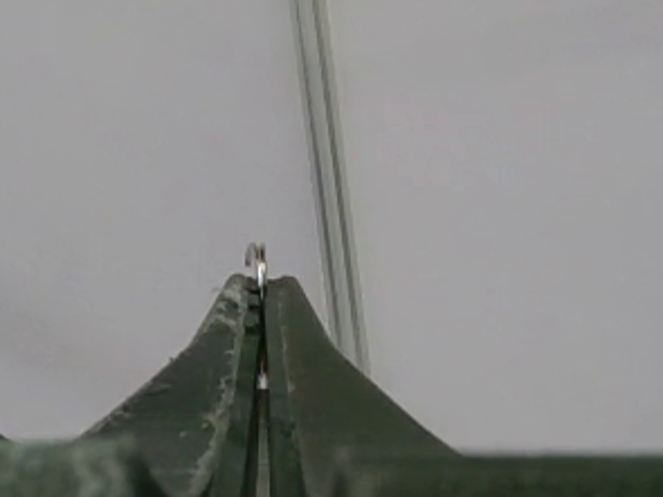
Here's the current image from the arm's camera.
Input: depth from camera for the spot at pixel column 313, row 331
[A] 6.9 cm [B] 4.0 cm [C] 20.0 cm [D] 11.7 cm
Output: D
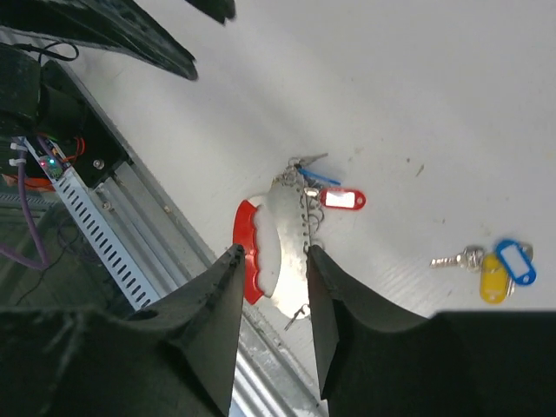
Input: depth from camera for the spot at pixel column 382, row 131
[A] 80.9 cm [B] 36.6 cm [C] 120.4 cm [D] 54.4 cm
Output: B
